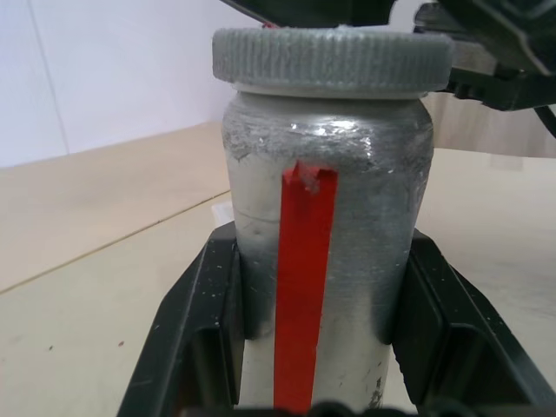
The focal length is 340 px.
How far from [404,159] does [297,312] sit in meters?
0.034

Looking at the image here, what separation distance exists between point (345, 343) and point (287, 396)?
1.7cm

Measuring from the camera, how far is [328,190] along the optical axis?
57 millimetres

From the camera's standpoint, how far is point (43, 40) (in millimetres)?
595

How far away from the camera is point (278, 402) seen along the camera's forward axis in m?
0.076

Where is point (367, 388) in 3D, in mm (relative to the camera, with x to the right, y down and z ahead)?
(22, 44, 83)

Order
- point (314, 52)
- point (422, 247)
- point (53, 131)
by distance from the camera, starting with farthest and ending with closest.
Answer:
1. point (53, 131)
2. point (422, 247)
3. point (314, 52)

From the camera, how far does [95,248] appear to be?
33.1cm

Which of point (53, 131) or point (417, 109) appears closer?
point (417, 109)

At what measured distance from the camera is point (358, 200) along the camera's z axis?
0.060m

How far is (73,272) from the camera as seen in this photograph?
0.296 meters

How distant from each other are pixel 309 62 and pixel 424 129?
2.5 centimetres

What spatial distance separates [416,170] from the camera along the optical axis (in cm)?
6.3

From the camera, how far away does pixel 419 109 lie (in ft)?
0.208

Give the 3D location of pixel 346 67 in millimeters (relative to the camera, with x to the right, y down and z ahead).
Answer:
(11, -23, 54)

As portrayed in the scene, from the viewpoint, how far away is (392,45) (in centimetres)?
5.4

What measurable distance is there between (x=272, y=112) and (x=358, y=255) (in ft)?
0.100

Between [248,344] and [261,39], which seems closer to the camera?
[261,39]

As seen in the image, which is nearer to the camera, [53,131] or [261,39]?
[261,39]

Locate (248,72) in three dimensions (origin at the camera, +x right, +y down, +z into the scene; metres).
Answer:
(-0.005, -0.024, 0.059)

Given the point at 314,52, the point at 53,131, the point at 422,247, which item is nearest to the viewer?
the point at 314,52

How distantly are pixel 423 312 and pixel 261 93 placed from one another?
0.052m
